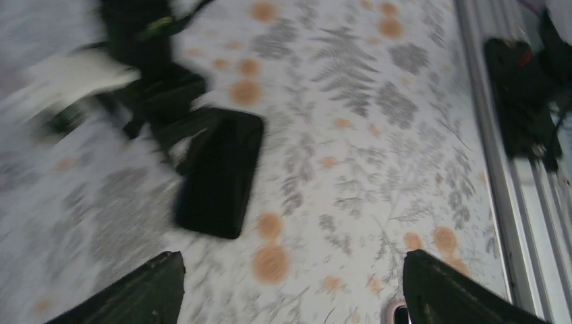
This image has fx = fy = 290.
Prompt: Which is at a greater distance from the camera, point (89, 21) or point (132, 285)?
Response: point (89, 21)

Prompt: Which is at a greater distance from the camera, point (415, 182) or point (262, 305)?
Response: point (415, 182)

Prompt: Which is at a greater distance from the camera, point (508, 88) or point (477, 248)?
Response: point (508, 88)

